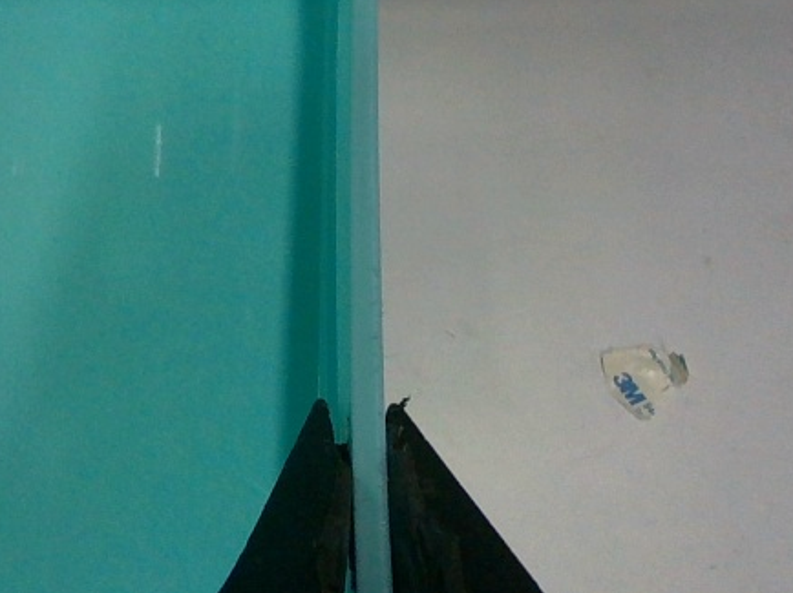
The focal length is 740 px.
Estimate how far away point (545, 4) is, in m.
0.35
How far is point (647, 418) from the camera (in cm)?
25.8
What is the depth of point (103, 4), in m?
0.23
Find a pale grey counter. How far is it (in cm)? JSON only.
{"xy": [605, 130], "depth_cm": 31.6}
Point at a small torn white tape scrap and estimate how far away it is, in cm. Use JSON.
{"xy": [642, 378], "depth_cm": 26.5}
